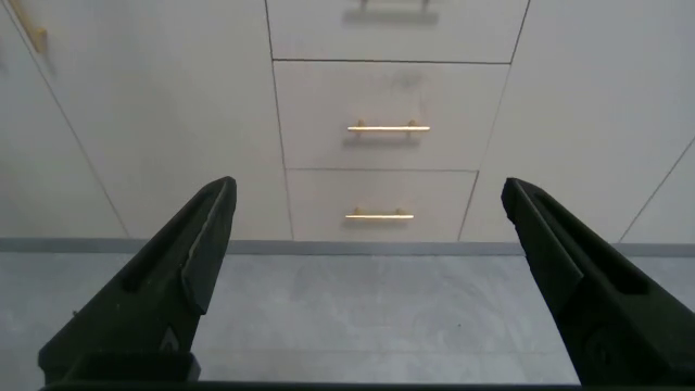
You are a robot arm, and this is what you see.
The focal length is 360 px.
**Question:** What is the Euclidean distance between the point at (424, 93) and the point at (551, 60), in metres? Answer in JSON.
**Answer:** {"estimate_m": 0.213}

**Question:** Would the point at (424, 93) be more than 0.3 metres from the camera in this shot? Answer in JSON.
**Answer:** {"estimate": true}

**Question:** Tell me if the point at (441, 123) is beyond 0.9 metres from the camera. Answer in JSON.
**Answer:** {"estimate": false}

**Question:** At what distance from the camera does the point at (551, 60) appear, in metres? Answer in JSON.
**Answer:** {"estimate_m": 0.586}

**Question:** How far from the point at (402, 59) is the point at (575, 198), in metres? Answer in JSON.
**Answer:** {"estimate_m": 0.533}

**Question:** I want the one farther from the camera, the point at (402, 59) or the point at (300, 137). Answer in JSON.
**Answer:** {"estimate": "point at (300, 137)"}

